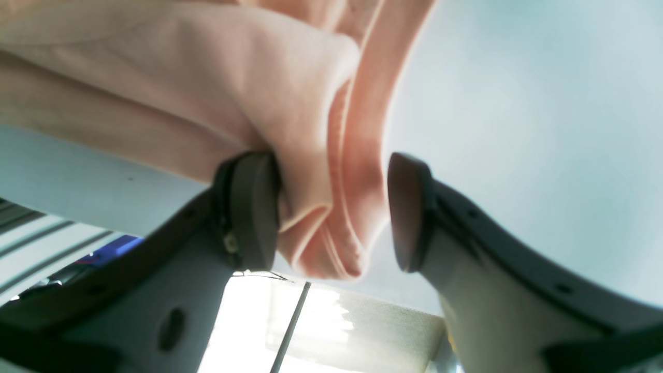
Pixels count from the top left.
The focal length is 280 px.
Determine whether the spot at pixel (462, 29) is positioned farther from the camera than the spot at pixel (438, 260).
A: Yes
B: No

A

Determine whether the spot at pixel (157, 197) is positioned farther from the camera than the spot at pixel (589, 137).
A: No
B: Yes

B

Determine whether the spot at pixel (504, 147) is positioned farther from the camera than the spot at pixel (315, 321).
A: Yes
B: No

B

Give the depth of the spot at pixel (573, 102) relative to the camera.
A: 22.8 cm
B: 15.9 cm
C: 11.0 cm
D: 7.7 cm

C

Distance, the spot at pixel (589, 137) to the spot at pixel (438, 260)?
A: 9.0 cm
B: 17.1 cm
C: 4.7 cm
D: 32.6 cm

A

